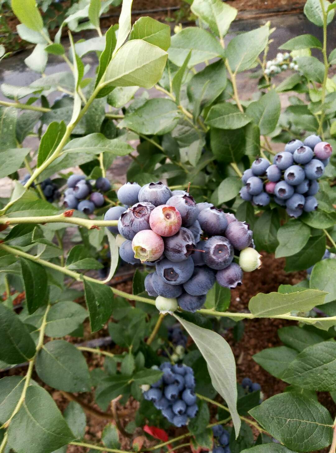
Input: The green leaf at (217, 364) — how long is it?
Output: 0.061 metres
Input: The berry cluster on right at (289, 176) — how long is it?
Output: 0.066 metres
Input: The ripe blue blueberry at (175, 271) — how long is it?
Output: 0.016 metres
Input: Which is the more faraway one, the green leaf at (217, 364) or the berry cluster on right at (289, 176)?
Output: The berry cluster on right
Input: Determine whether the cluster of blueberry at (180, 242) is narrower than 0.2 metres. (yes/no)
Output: Yes
